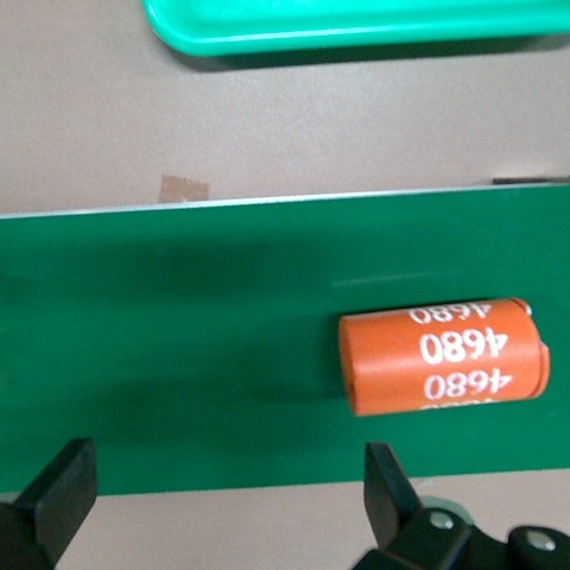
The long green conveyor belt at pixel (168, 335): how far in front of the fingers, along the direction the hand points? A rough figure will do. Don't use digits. six centimetres
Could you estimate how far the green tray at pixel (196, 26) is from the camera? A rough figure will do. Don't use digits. twenty-four centimetres
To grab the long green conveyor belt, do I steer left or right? left
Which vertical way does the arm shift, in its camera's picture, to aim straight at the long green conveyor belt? up
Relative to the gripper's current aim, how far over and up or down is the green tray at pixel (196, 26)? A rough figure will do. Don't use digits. left: two centimetres; up: nineteen centimetres
